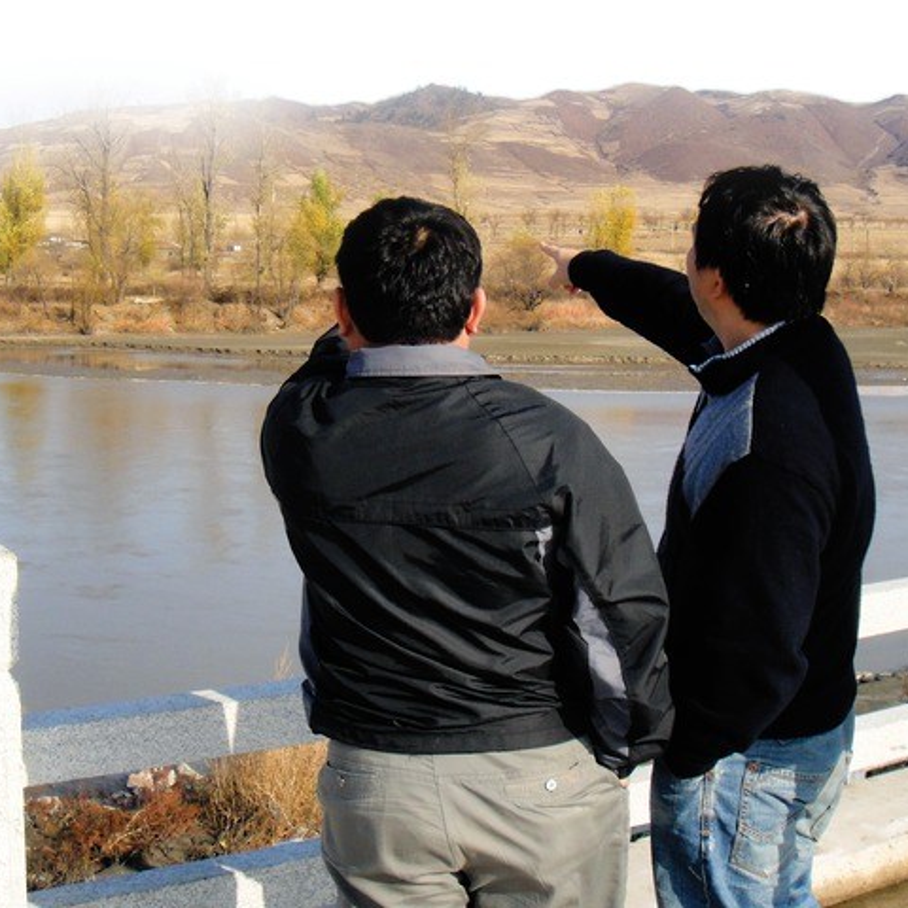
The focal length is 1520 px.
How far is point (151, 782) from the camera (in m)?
6.469
